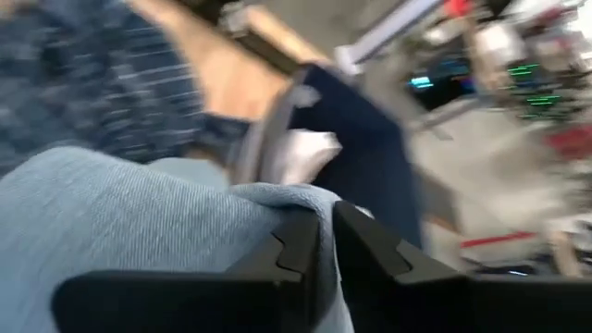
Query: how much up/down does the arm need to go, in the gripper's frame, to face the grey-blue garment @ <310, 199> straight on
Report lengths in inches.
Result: Up 0.5 in.
